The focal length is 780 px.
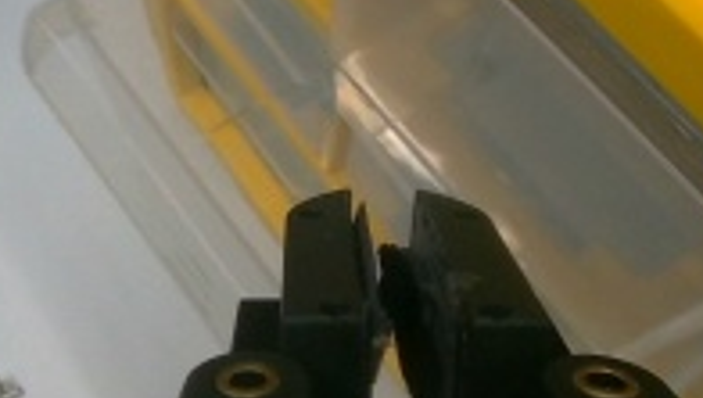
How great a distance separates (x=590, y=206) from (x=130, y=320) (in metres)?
0.30

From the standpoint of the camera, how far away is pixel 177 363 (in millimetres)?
404

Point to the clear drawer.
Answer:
(227, 59)

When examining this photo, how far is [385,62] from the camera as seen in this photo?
208 mm

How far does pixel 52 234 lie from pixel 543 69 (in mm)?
343

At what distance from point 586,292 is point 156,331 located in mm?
275

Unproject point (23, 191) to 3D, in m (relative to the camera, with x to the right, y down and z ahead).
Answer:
(-0.187, -0.004, 0.434)

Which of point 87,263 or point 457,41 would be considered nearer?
point 457,41

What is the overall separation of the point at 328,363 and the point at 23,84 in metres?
0.44

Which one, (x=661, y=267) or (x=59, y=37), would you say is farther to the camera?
(x=661, y=267)

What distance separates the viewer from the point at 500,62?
16.5 centimetres

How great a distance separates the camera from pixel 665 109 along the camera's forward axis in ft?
0.48

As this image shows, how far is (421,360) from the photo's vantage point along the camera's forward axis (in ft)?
0.29

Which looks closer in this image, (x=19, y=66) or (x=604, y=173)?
(x=604, y=173)

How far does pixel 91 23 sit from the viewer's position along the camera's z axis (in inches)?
5.60

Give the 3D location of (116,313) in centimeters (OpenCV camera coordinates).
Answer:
(-12.7, 6.2, 41.2)

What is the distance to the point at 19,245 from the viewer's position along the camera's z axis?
0.42 meters

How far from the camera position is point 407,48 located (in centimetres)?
19.4
